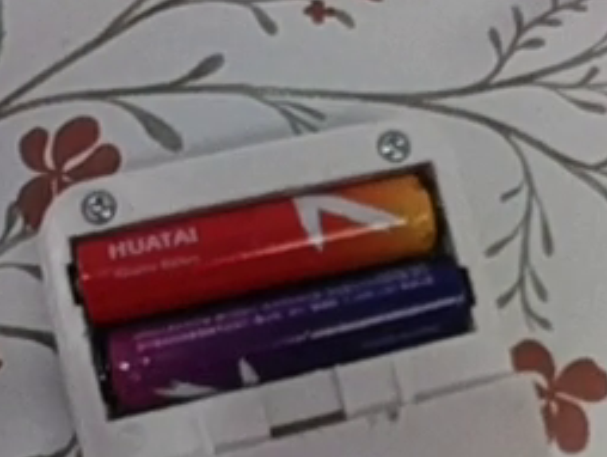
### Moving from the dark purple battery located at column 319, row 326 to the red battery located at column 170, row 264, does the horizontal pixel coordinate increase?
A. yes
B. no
B.

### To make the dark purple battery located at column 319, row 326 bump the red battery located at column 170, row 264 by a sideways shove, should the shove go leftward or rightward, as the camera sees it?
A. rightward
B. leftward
B.

